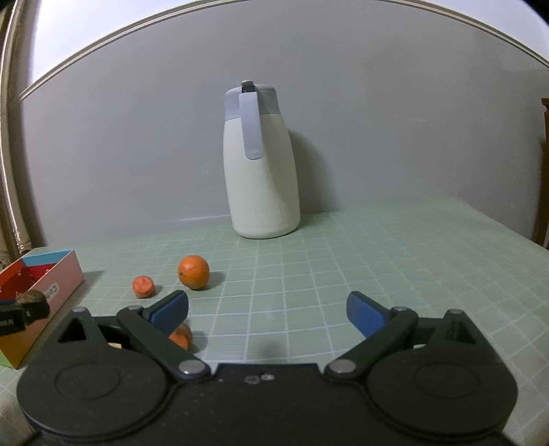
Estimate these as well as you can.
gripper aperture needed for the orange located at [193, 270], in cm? About 4.0 cm.
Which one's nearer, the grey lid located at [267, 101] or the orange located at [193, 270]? The orange.
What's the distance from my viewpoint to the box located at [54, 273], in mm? About 280 mm.
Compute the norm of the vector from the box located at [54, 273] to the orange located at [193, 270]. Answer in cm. About 23.2 cm.
